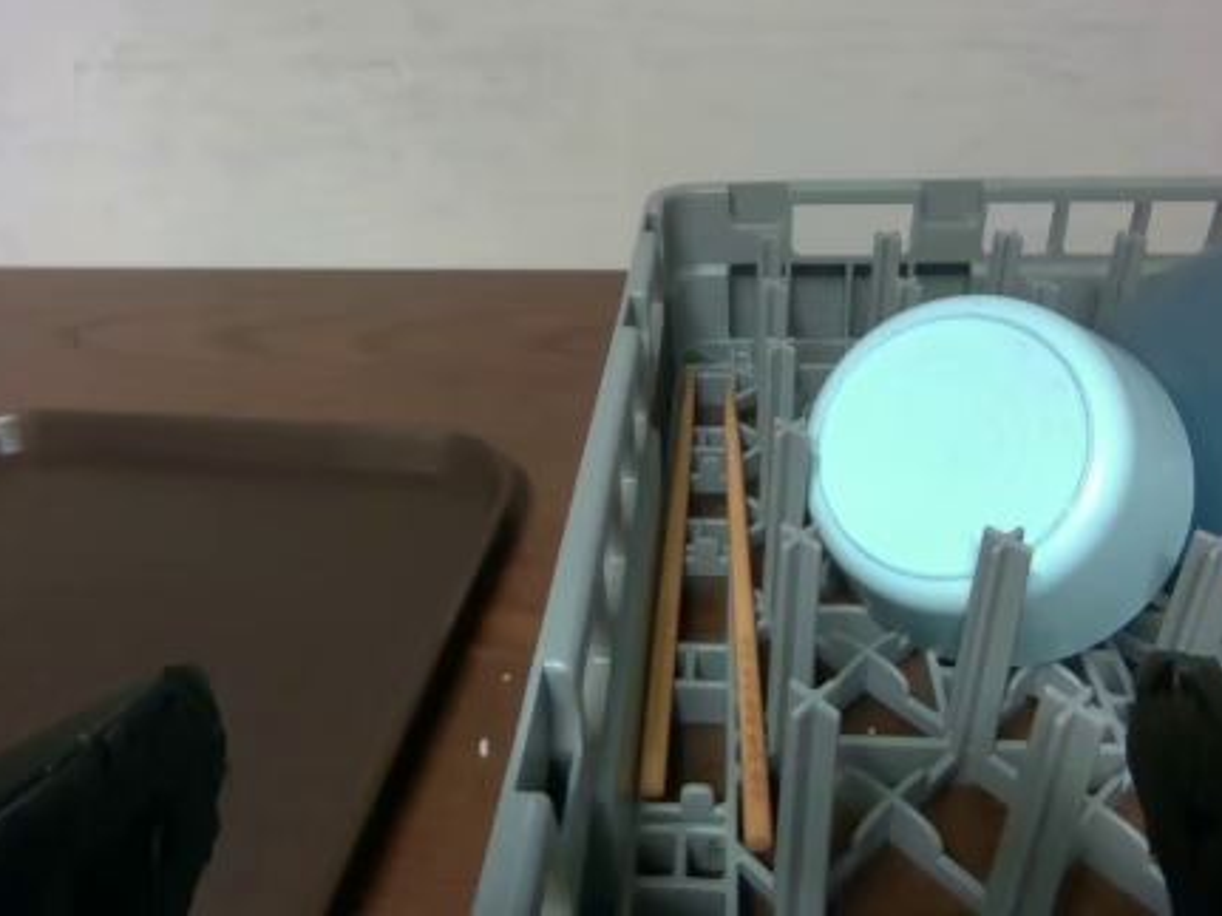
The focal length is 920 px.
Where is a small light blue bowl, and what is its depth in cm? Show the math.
Position in the image: (993, 421)
Edge pixels: (815, 479), (1192, 479)
Span in the image = 1192 - 815 = 377 px
Real span ≈ 10.8 cm
Depth = focal length * real span / span in the image = 920 * 10.8 / 377 = 26.4 cm
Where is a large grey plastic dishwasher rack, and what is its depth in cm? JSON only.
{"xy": [741, 307], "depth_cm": 48.4}
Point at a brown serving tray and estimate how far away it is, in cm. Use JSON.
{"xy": [75, 548], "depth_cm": 38.6}
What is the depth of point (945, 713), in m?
0.279
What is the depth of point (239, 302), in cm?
60.7
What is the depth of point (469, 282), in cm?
61.9
